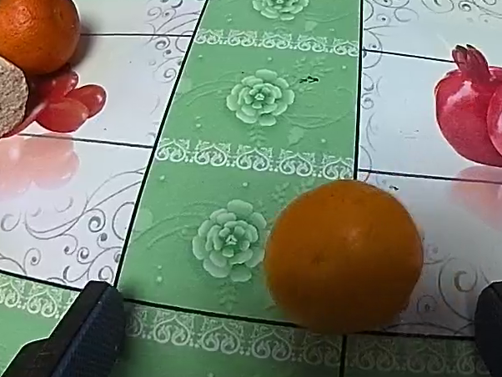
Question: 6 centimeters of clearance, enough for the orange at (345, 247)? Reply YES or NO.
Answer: YES

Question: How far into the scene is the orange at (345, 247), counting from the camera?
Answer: 10 centimeters

